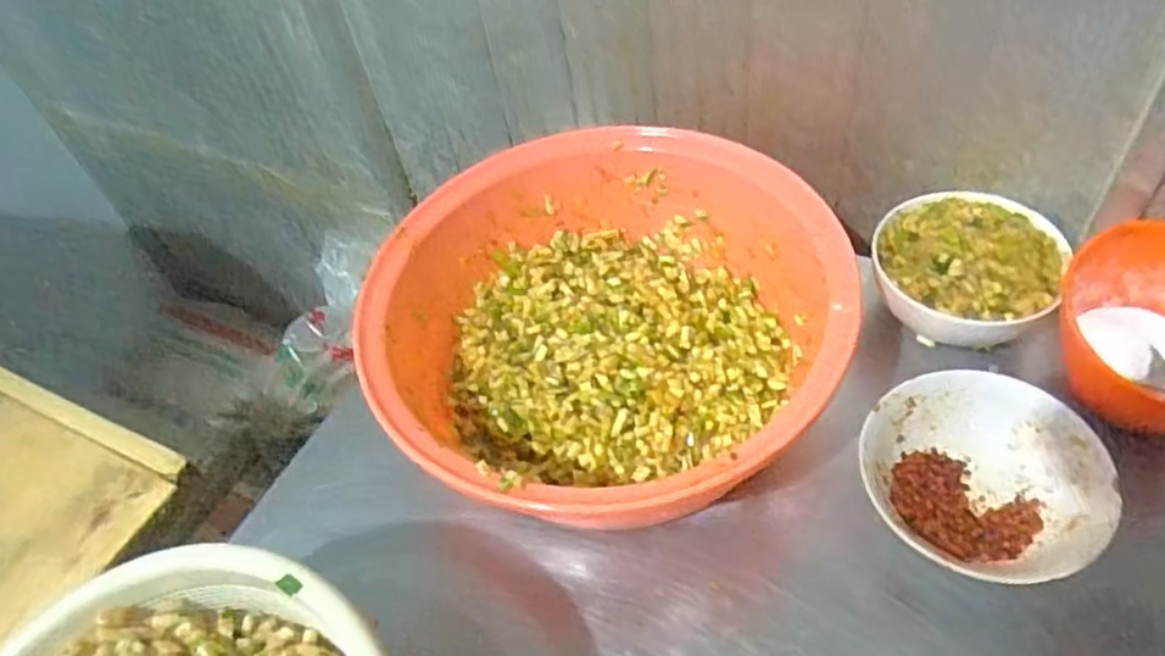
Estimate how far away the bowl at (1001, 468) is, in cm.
50.1
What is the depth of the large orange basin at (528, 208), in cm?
57.6
